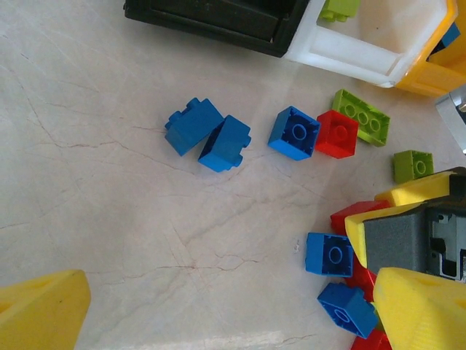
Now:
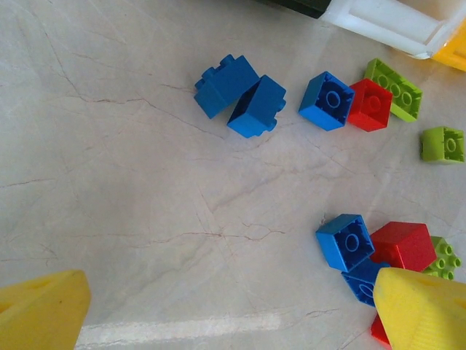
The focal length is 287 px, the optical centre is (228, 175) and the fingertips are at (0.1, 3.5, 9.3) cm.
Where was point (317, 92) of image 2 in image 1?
[283, 126]
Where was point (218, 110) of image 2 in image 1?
[187, 148]
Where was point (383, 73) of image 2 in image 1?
[350, 102]
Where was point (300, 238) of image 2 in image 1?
[274, 266]
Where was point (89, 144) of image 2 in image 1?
[63, 187]
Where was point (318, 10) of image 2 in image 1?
[280, 51]
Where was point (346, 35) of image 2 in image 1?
[314, 68]
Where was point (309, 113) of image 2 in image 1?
[277, 146]
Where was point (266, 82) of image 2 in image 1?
[230, 122]
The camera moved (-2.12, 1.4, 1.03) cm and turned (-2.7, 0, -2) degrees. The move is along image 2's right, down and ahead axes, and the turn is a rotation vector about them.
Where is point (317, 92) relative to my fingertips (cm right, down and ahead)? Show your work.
In image 1: (283, 126)
Lens distortion: small
Without the rotation = (283, 126) rotated by (2.7, 0, 2) degrees = (285, 114)
Parallax in x = 285 - 317 = -32 px
Pixels from centre = 285 - 228 = 57 px
Depth = (focal length * move right - pixels from centre * move ahead) / parallax = (287 * (-2.12) - 57 * 1.03) / (-32) = (-608.44 - 58.71) / (-32) = -667.15 / (-32) = 20.8 cm
Right of the camera = (x - centre x) * depth / focal length = (317 - 228) * 20.8 / 287 = 6.5 cm
Down from the camera = (y - centre y) * depth / focal length = (92 - 175) * 20.8 / 287 = -6.0 cm
From the fingertips = (right, down, depth) - fingertips = (6.5, -6.0, 20.8) - (0.1, 3.5, 9.3) = (6.4, -9.5, 11.5) cm
Between the fingers? no
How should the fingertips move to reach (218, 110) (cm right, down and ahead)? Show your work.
In image 1: (187, 148)
Lens distortion: small
Without the rotation = (187, 148) rotated by (2.7, 0, 2) degrees = (188, 133)
Parallax in x = 188 - 218 = -30 px
Pixels from centre = 188 - 228 = -40 px
Depth = (focal length * move right - pixels from centre * move ahead) / parallax = (287 * (-2.12) - (-40) * 1.03) / (-30) = (-608.44 - (-41.2)) / (-30) = -567.24 / (-30) = 18.9 cm
Right of the camera = (x - centre x) * depth / focal length = (218 - 228) * 18.9 / 287 = -0.7 cm
Down from the camera = (y - centre y) * depth / focal length = (110 - 175) * 18.9 / 287 = -4.3 cm
From the fingertips = (right, down, depth) - fingertips = (-0.7, -4.3, 18.9) - (0.1, 3.5, 9.3) = (-0.8, -7.8, 9.6) cm
Between the fingers? no
